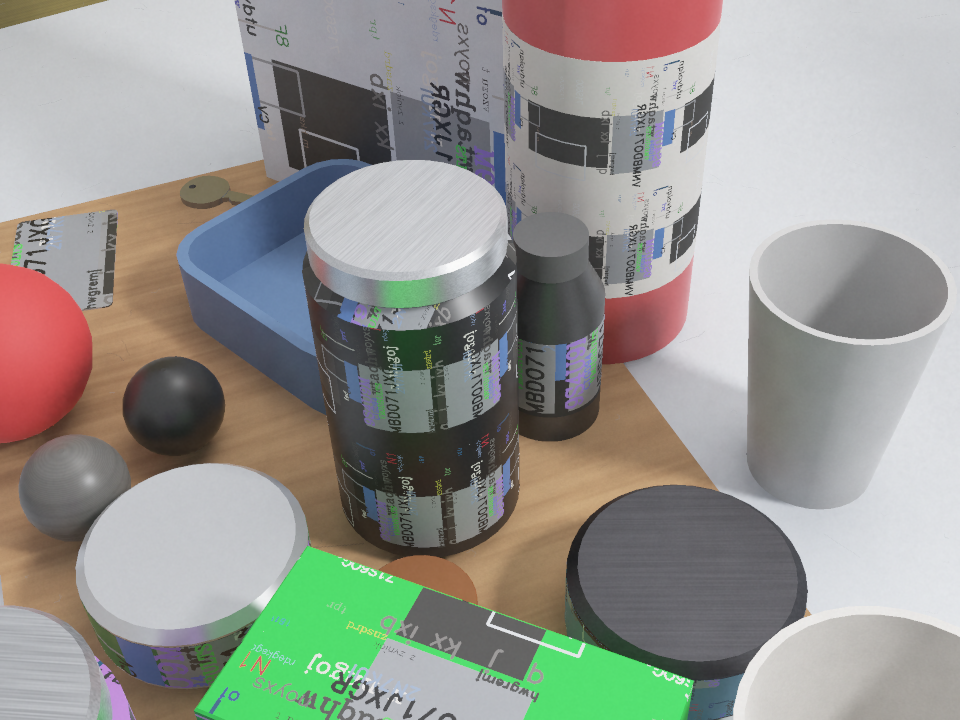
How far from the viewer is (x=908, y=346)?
0.408 metres

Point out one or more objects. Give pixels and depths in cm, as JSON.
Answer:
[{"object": "can", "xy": [684, 586], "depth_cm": 40.9}]

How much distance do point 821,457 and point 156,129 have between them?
18.06 inches

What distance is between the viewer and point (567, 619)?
42.5 centimetres

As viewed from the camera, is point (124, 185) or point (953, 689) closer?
point (953, 689)

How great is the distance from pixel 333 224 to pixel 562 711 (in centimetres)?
17.1

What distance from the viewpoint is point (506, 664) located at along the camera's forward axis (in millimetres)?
342

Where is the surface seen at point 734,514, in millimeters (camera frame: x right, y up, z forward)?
(94, -57, 432)

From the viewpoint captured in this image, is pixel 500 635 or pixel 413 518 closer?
pixel 500 635

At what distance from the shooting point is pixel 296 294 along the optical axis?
0.586m

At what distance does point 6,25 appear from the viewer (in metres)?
0.825

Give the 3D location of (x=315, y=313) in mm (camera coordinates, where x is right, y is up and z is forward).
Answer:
(-56, 16, 396)

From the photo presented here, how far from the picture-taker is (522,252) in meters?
0.456

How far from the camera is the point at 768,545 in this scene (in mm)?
421

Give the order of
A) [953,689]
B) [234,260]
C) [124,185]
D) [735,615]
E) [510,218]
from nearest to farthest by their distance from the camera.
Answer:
[953,689] → [735,615] → [510,218] → [234,260] → [124,185]

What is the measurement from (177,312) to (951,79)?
0.493 meters

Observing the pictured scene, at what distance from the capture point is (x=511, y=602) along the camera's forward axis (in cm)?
44.8

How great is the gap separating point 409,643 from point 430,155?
0.986 feet
